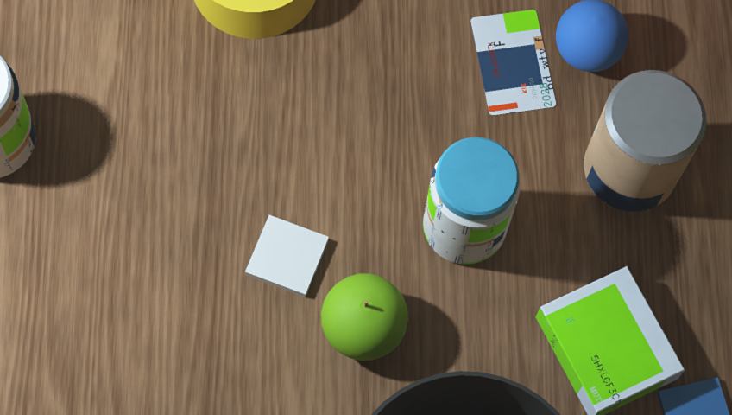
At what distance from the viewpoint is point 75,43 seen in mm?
1379

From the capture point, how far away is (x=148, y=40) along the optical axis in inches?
54.42

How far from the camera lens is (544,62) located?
4.547 feet

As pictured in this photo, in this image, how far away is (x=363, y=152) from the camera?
53.39 inches

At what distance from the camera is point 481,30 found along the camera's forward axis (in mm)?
1394

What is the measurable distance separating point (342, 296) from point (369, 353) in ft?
0.150

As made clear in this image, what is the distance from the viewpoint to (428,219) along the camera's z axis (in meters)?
1.292

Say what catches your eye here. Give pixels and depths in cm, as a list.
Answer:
- card [513, 62]: 138.5 cm
- box [609, 342]: 128.0 cm

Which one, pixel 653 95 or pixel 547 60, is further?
pixel 547 60

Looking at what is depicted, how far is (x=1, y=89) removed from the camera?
124.5cm

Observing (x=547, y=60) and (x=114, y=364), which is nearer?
(x=114, y=364)

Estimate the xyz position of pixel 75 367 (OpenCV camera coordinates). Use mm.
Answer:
(-216, 119, 1291)

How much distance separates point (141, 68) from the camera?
4.507 ft

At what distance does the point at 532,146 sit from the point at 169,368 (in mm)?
331

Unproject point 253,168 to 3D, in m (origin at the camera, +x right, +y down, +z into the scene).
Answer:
(-0.088, -0.031, 1.349)

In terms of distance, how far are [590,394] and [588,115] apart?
23.5cm

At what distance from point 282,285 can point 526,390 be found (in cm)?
21.6
